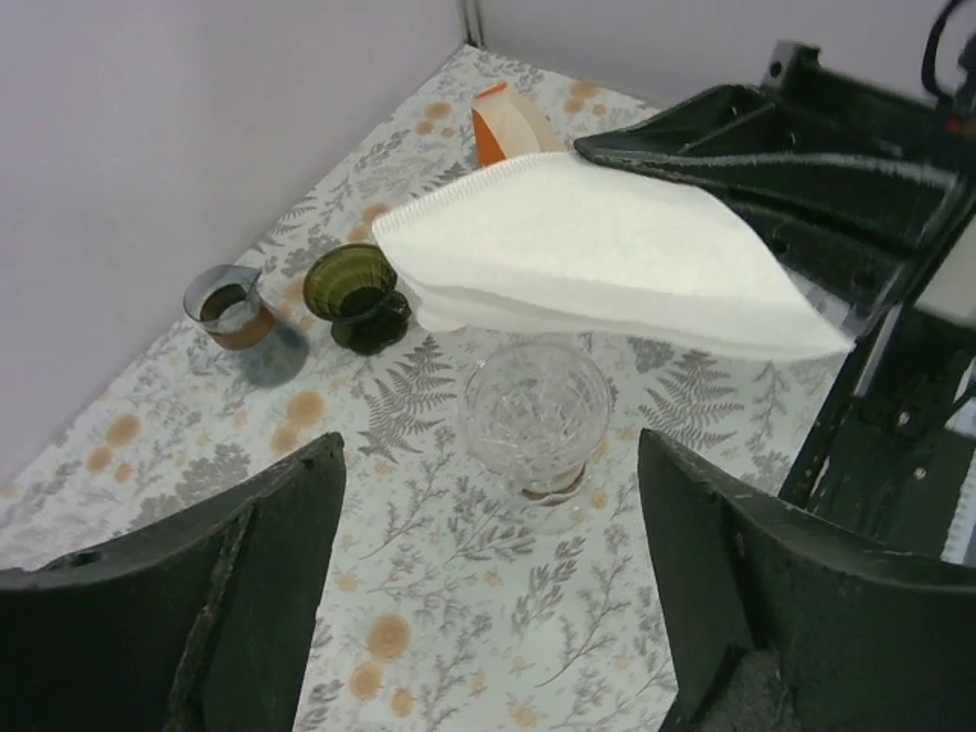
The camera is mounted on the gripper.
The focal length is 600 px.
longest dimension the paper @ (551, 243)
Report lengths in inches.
5.3

